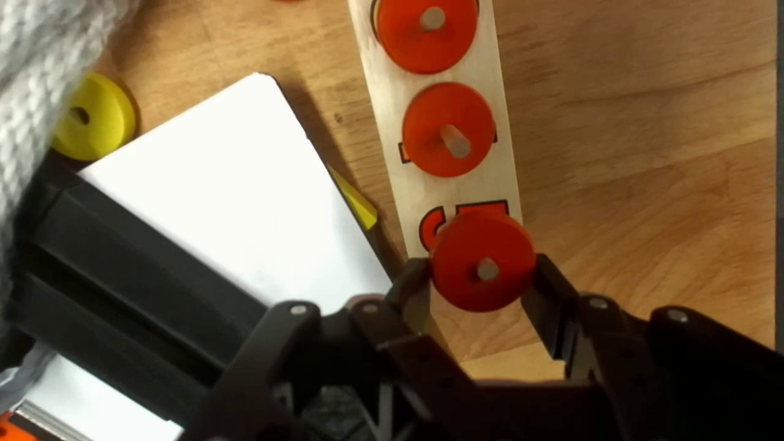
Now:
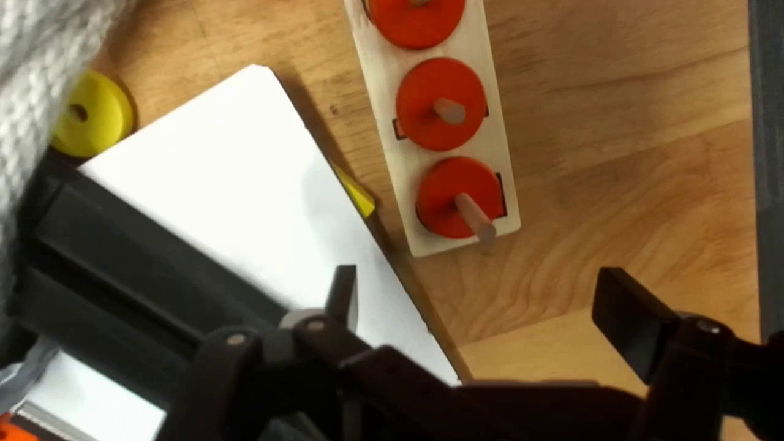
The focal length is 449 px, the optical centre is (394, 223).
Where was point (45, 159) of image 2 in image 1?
[44, 164]
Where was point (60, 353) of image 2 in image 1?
[58, 357]
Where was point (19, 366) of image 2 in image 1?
[16, 370]
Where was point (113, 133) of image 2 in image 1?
[115, 138]
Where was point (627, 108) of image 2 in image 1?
[643, 123]
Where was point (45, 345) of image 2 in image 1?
[42, 350]
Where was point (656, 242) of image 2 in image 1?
[669, 262]
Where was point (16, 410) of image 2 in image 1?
[15, 409]
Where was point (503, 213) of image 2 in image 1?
hidden
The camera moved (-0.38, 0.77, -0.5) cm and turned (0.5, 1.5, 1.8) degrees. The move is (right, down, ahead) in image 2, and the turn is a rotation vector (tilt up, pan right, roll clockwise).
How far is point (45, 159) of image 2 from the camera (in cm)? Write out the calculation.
Same point in image 1: (44, 164)
Lens distortion: small
Corrected for the turn = (44, 164) rotated by (-0.5, -1.5, -1.8) degrees = (23, 178)
Parallax in x = 23 - 45 = -22 px
Pixels from centre = 23 - 394 = -371 px
Depth = (focal length * move right - pixels from centre * move ahead) / parallax = (449 * (-0.38) - (-371) * (-0.5)) / (-22) = (-170.62 - 185.5) / (-22) = -356.12 / (-22) = 16.2 cm
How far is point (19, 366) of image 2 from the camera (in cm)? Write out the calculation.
Same point in image 1: (16, 370)
Lens distortion: small
Corrected for the turn = (16, 370) rotated by (-0.5, -1.5, -1.8) degrees = (-1, 390)
Parallax in y = 390 - 366 = 24 px
Pixels from centre = 390 - 223 = 167 px
Depth = (focal length * move down - pixels from centre * move ahead) / parallax = (449 * 0.77 - 167 * (-0.5)) / 24 = (345.73 - (-83.5)) / 24 = 429.23 / 24 = 17.9 cm
